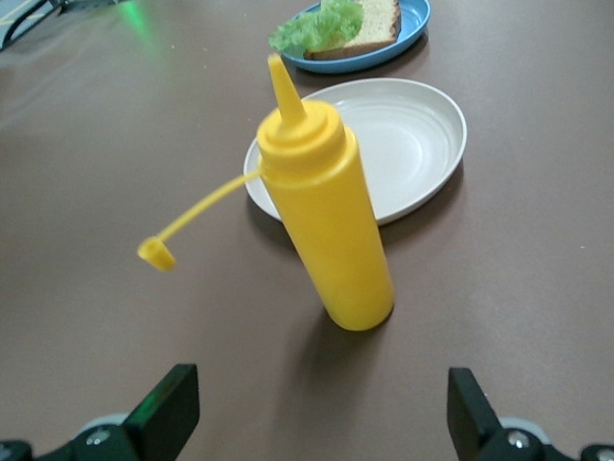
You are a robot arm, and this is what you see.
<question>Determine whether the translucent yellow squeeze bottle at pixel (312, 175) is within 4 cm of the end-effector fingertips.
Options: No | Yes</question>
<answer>No</answer>
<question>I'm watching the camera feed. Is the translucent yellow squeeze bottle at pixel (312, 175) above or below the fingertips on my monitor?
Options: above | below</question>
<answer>above</answer>
